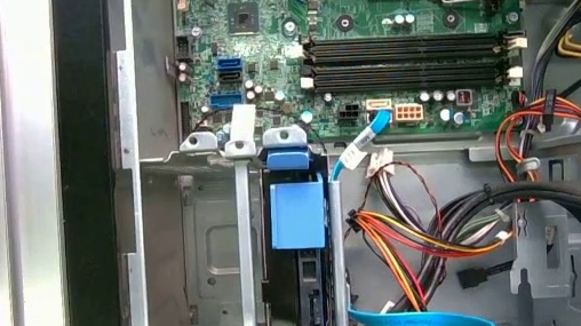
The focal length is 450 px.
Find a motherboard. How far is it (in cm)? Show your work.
Position in the image: (315, 18)
Opposite edges: (176, 26), (519, 26)
Apparent span = 519 - 176 = 343 px
Real span: about 24.1 cm
Distance from the camera = focal length * real span / apparent span = 450 * 24.1 / 343 = 31.6 cm
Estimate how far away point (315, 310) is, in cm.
18.4
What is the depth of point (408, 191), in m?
0.328
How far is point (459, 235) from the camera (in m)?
0.315
